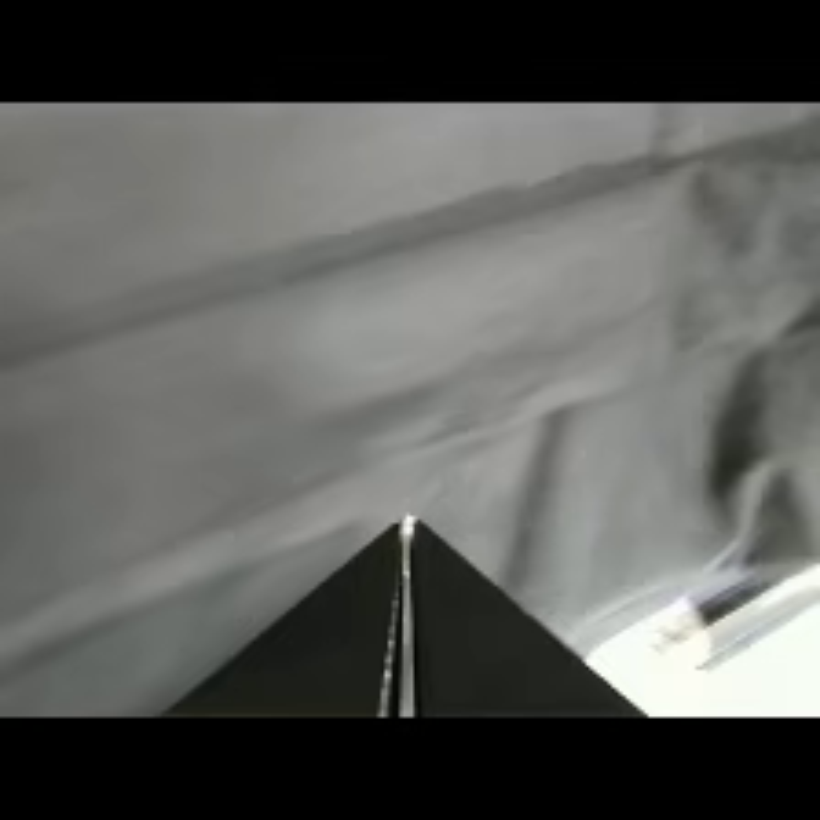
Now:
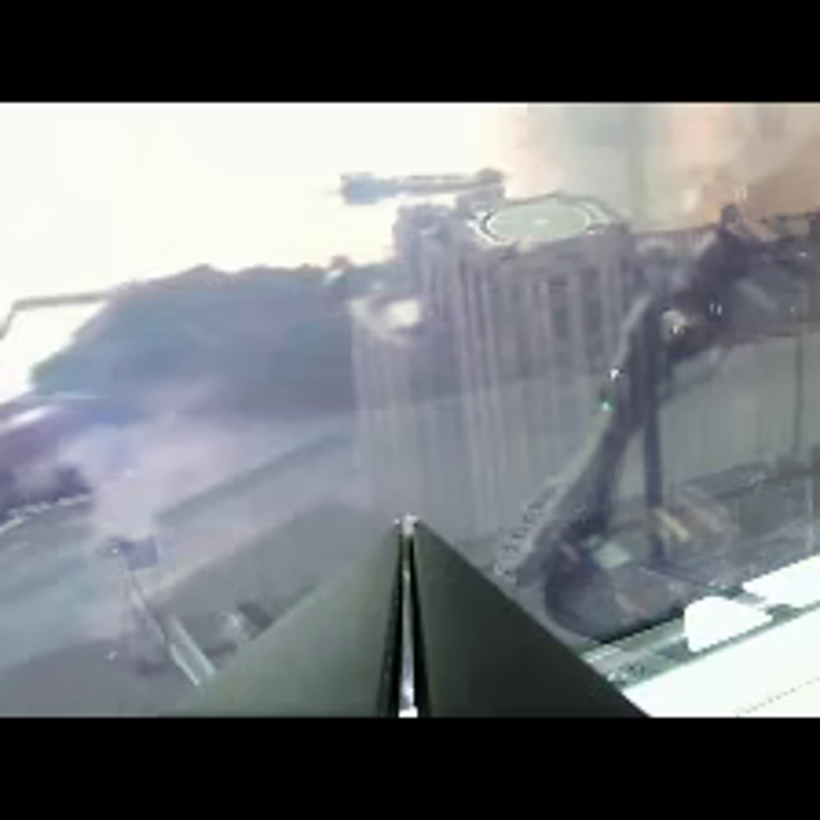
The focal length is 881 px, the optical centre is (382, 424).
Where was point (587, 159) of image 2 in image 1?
out of view
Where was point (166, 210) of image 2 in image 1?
out of view
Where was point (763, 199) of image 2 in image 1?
out of view
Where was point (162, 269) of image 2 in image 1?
out of view
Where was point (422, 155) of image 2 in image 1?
out of view
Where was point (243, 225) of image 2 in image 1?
out of view
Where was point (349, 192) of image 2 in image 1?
out of view
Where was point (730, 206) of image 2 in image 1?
out of view
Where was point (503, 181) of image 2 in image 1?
out of view
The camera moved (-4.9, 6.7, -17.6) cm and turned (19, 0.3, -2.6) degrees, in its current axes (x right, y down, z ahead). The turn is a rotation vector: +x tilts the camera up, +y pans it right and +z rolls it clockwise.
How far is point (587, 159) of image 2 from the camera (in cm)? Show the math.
Match in image 1: out of view, so can't triangulate
Estimated depth: about 34.2 cm
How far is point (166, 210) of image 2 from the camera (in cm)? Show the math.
Match in image 1: out of view, so can't triangulate
Estimated depth: about 26.9 cm
